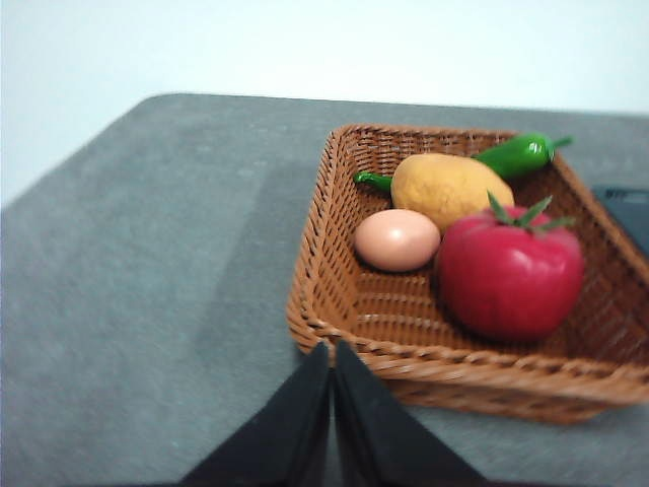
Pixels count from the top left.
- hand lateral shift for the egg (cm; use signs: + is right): 4.3
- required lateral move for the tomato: right
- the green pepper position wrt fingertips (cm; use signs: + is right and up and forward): (14.9, 0.7, 26.8)
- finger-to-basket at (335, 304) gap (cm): 14.2
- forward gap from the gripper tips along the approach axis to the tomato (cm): 11.1
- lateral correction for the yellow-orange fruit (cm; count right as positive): 8.3
